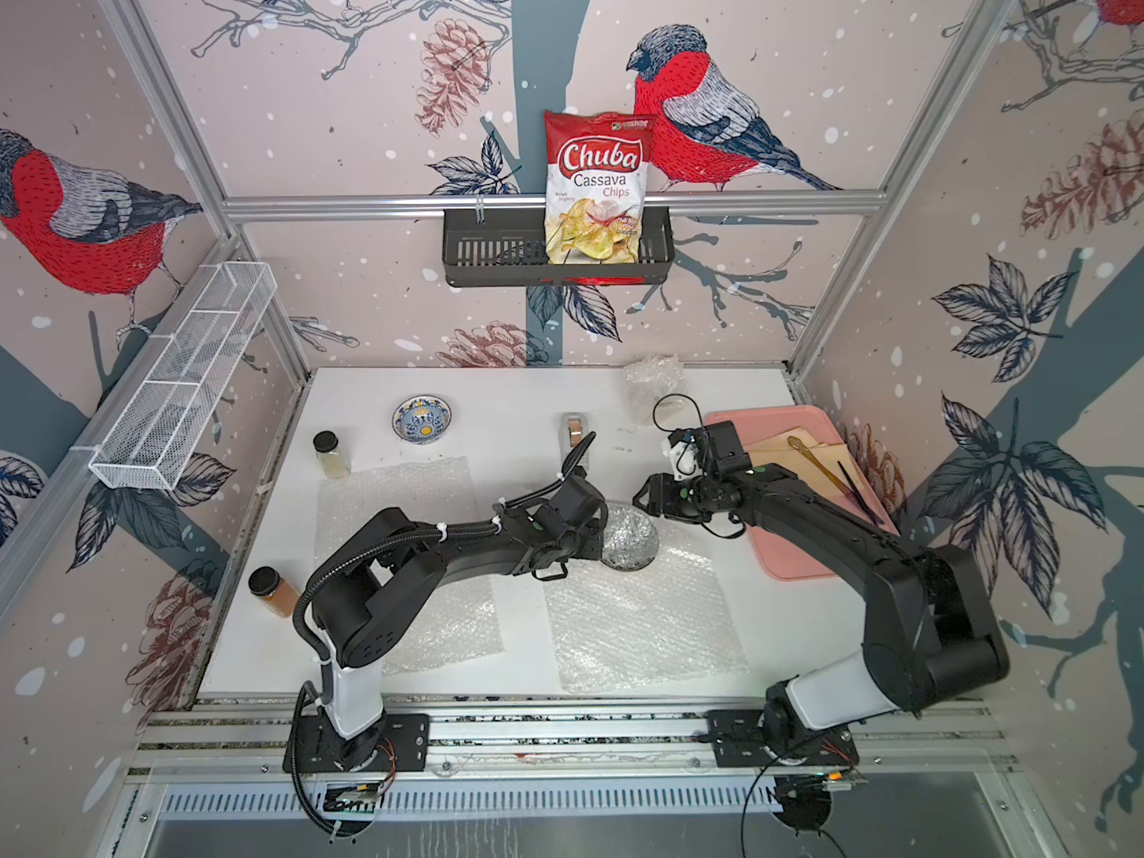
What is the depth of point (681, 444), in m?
0.839
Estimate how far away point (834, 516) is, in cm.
55.4
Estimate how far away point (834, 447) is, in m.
1.059
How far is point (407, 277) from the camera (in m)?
1.097
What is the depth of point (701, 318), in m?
1.178
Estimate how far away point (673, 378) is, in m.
1.104
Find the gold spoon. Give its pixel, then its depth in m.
(793, 440), 1.079 m
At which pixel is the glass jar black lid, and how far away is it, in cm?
(334, 466), 102.1 cm
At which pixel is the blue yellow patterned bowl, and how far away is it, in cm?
(419, 419), 111.9 cm
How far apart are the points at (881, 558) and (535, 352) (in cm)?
87.0
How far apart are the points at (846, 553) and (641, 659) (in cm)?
41.8
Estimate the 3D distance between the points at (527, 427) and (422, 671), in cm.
50.7
